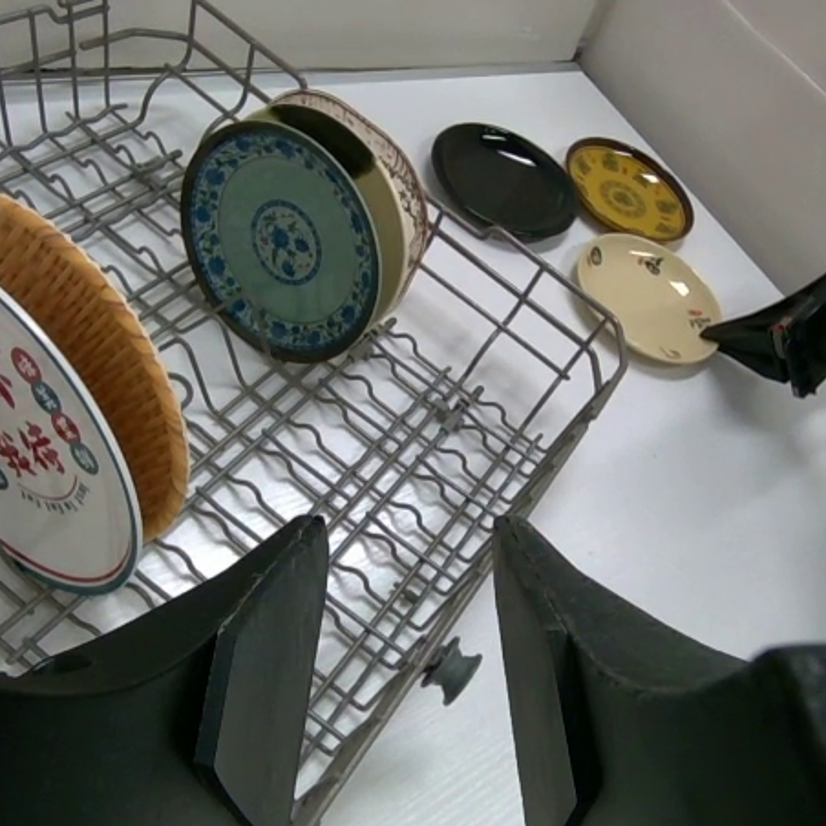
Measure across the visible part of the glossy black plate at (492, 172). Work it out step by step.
Actual size ≈ 14.4 cm
Opposite edges: (434, 147), (574, 217)
Size in pixels = √((574 - 434)² + (217 - 147)²) = 157 px
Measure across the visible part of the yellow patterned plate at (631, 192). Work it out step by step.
Actual size ≈ 14.7 cm
Opposite edges: (578, 141), (677, 239)
Size in pixels = √((677 - 578)² + (239 - 141)²) = 139 px
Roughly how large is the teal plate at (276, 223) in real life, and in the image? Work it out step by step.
Actual size ≈ 14.8 cm
Opposite edges: (231, 124), (330, 356)
Size in pixels = √((330 - 231)² + (356 - 124)²) = 252 px
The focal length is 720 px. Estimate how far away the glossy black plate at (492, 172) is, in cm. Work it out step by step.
Depth = focal length × actual size / size in pixels = 720 × 14.4 / 157 = 66.0 cm
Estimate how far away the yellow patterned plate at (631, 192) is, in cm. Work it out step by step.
Depth = focal length × actual size / size in pixels = 720 × 14.7 / 139 = 76.1 cm
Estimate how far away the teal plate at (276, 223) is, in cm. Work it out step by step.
Depth = focal length × actual size / size in pixels = 720 × 14.8 / 252 = 42.3 cm
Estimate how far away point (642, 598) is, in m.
0.492
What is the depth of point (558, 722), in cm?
7.4
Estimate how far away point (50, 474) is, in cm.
31.6
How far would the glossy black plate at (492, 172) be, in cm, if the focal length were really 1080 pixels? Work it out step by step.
Depth = focal length × actual size / size in pixels = 1080 × 14.4 / 157 = 99.1 cm
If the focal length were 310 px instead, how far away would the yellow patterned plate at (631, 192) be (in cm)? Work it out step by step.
Depth = focal length × actual size / size in pixels = 310 × 14.7 / 139 = 32.8 cm
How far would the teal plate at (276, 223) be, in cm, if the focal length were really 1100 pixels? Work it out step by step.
Depth = focal length × actual size / size in pixels = 1100 × 14.8 / 252 = 64.6 cm
